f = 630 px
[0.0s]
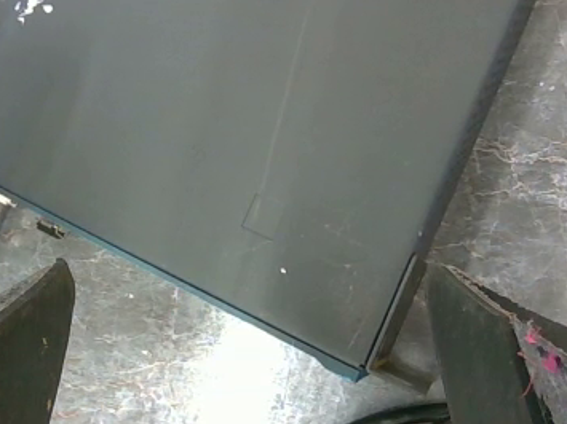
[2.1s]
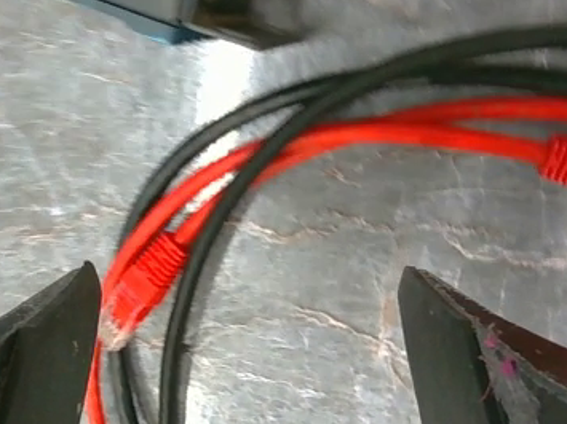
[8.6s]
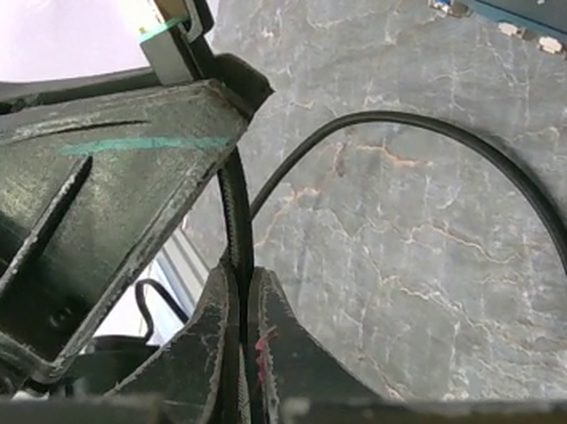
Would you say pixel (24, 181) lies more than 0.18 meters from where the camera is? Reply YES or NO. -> NO
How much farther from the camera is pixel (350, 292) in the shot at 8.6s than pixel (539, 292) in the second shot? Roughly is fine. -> 0.20 meters
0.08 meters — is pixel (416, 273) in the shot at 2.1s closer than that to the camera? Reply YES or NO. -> NO
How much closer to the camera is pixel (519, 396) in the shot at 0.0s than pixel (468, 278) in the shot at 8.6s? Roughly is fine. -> 0.19 meters
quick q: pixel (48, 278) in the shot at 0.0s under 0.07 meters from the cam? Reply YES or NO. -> NO
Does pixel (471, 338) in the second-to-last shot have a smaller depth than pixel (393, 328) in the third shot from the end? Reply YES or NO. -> YES
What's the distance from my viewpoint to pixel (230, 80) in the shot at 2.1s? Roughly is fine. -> 0.19 meters
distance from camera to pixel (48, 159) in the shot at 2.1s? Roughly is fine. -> 0.21 meters
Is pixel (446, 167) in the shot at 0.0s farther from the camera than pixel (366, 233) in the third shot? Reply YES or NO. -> NO
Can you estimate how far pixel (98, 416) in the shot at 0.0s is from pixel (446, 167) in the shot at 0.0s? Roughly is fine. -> 0.18 meters
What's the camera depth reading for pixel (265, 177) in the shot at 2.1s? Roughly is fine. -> 0.19 meters
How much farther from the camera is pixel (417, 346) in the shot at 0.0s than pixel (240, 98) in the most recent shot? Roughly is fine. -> 0.11 meters
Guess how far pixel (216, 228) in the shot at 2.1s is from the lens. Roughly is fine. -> 0.19 meters
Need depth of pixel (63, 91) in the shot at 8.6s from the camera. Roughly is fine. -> 0.15 meters
